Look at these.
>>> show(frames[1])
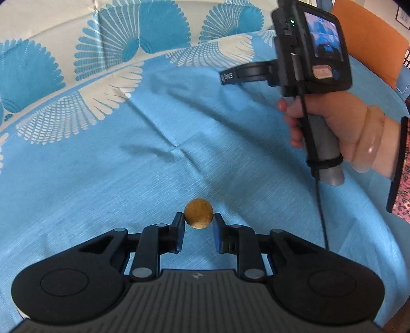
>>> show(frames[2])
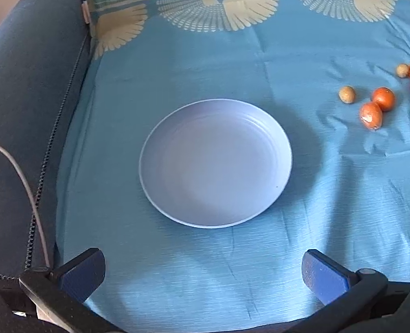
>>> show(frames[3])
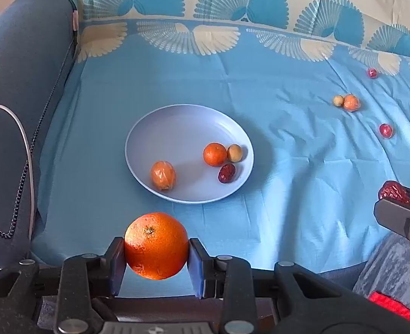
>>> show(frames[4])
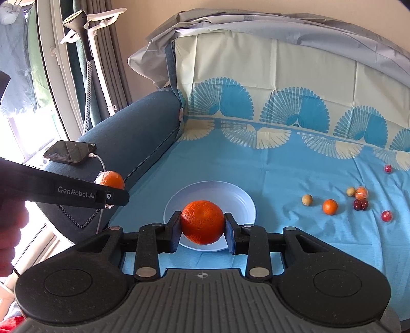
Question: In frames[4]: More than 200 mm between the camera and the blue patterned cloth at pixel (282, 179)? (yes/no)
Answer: Yes.

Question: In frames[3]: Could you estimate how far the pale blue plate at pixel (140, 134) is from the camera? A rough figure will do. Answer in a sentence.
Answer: Relative to the camera, the pale blue plate at pixel (140, 134) sits at a depth of 438 mm.

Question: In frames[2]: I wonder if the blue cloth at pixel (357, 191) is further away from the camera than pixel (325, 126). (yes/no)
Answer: No.

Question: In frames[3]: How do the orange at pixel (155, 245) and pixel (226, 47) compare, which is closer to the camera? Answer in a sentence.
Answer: The nearer to the camera, of the orange at pixel (155, 245) and pixel (226, 47), is the orange at pixel (155, 245).

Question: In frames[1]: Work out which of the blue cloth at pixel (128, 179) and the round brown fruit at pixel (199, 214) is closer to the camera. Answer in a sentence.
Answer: Depth-wise, of the blue cloth at pixel (128, 179) and the round brown fruit at pixel (199, 214), the nearer is the round brown fruit.

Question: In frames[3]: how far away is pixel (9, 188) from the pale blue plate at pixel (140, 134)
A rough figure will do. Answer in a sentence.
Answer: The pale blue plate at pixel (140, 134) and pixel (9, 188) sit about 217 mm from each other.

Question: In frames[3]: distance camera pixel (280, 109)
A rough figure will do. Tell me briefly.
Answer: The z-distance from the camera to pixel (280, 109) is 542 mm.

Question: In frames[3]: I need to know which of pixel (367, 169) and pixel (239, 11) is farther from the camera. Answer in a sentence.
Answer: Of pixel (367, 169) and pixel (239, 11), the camera is farther from pixel (239, 11).

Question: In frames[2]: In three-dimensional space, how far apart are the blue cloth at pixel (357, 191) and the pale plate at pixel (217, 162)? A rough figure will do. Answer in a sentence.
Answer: The segment joining the blue cloth at pixel (357, 191) and the pale plate at pixel (217, 162) has a length of 188 mm.

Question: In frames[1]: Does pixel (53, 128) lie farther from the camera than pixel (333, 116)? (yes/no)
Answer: Yes.

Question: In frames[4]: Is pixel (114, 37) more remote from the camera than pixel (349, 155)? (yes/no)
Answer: Yes.

